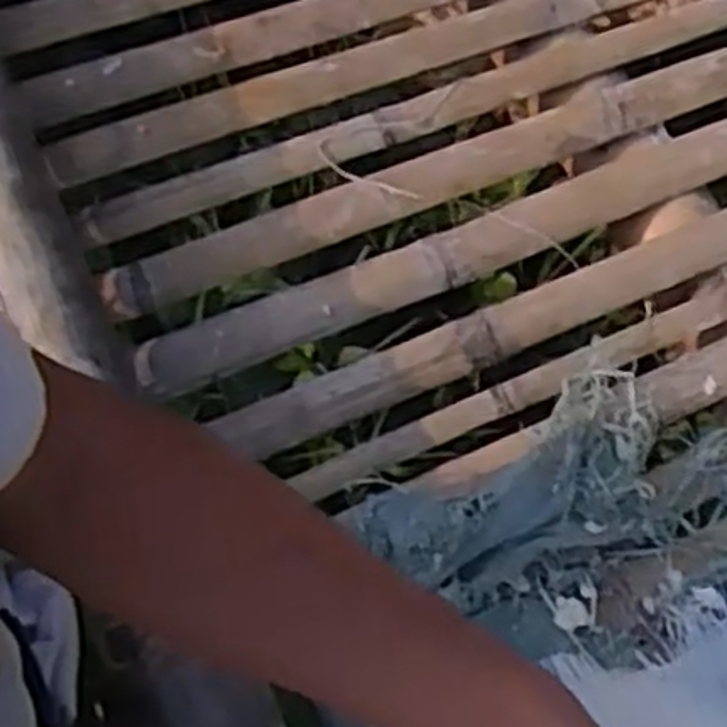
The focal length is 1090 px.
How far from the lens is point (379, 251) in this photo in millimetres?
797

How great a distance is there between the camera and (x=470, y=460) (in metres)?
0.74

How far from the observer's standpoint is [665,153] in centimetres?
85.1

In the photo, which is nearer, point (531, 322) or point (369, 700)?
point (369, 700)

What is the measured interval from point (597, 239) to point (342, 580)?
465mm

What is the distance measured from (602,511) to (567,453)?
4.6 cm

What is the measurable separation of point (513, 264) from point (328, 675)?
41.3 cm

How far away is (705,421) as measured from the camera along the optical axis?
795 mm

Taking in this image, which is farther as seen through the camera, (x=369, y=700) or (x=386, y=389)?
(x=386, y=389)

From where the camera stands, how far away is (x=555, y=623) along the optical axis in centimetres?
71.1

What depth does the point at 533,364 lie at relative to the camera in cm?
77.3

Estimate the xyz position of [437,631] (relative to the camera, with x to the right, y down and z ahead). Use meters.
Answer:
(0.030, 0.109, 0.451)

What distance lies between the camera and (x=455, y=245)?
80.4cm

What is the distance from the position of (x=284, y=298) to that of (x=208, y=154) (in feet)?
0.42

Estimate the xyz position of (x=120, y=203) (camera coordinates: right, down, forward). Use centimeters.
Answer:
(-17.4, -11.6, 78.8)

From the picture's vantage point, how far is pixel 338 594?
0.44 m

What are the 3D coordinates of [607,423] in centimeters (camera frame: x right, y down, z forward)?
(16.5, 4.1, 73.2)

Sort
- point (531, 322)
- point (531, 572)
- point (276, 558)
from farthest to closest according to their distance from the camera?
point (531, 322)
point (531, 572)
point (276, 558)

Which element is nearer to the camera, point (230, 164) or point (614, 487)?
point (614, 487)

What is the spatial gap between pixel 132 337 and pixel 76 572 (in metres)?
0.33

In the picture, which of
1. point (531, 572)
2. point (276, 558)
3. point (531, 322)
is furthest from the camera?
point (531, 322)

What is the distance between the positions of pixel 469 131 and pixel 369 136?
80 mm

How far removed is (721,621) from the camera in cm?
71.7
